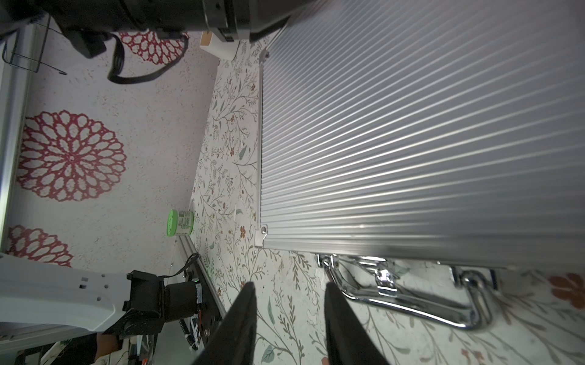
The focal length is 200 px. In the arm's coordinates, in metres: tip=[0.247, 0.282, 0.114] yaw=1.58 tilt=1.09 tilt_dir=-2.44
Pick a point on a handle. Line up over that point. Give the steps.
Handle: pixel (433, 308)
Going straight down, the gripper lands at: (393, 276)
Error right in the image: about 0.023 m
Error up in the image: about -0.016 m
Image right, in the arm's axes = (cos(yaw), sin(yaw)) = (cos(1.58), sin(1.58)) = (-0.009, 1.000)
Image up, in the arm's axes = (-sin(yaw), cos(yaw)) = (-1.000, -0.009)
Move = error right * image right + error up * image up = 0.023 * (-0.009, 1.000) + (-0.016) * (-1.000, -0.009) = (0.016, 0.023) m
New position = tip + move = (0.247, 0.282) + (0.016, 0.023) = (0.263, 0.305) m
Distance to move = sqrt(0.016^2 + 0.023^2) = 0.028 m
Lined up before the move (within 0.02 m)? 0.028 >= 0.02, so no
